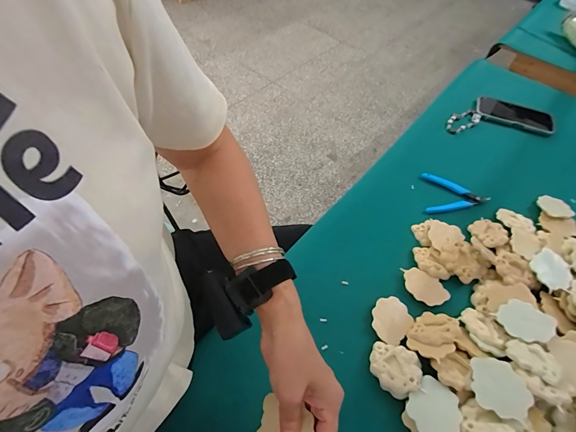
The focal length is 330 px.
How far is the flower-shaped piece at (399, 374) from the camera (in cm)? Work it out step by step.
Opposite edges: (398, 345), (398, 399)
Physical size across the line of sight ≈ 6.9 cm
Size in the image = 399 - 345 = 54 px
Distance from the camera = focal length * physical size / size in the image = 330 * 6.9 / 54 = 42.2 cm
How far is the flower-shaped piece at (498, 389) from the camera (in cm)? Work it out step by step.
Opposite edges: (471, 366), (533, 401)
Physical size across the line of sight ≈ 8.4 cm
Size in the image = sqrt((533 - 471)^2 + (401 - 366)^2) = 71 px
Distance from the camera = focal length * physical size / size in the image = 330 * 8.4 / 71 = 39.0 cm
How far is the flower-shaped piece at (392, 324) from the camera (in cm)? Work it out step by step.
Opposite edges: (401, 302), (378, 337)
Physical size across the line of sight ≈ 5.9 cm
Size in the image = sqrt((401 - 378)^2 + (337 - 302)^2) = 42 px
Distance from the camera = focal length * physical size / size in the image = 330 * 5.9 / 42 = 46.4 cm
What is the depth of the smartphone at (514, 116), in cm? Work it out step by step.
Opposite edges: (475, 105), (554, 126)
Physical size across the line of sight ≈ 19.4 cm
Size in the image = sqrt((554 - 475)^2 + (126 - 105)^2) = 82 px
Distance from the camera = focal length * physical size / size in the image = 330 * 19.4 / 82 = 78.1 cm
